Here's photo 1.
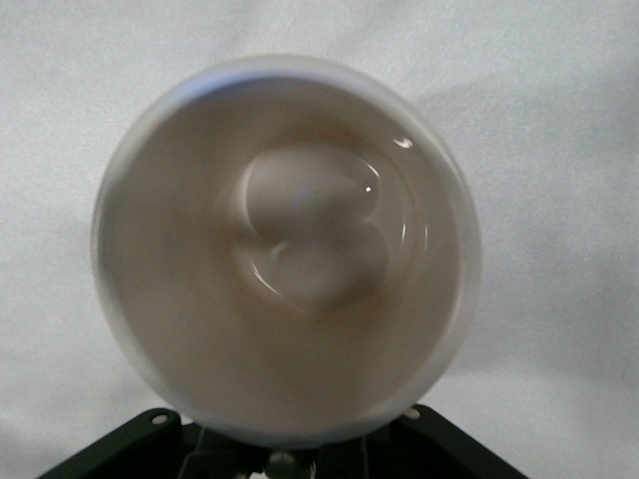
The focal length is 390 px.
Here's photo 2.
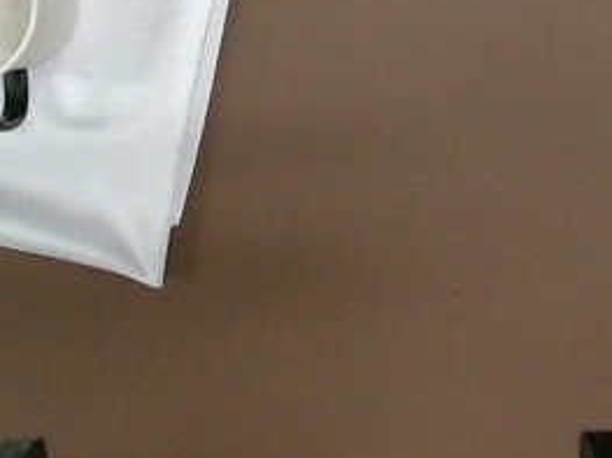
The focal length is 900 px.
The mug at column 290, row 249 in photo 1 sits 16.8 cm from the camera.
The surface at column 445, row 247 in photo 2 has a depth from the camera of 60.9 cm.
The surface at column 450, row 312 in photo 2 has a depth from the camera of 61.9 cm.
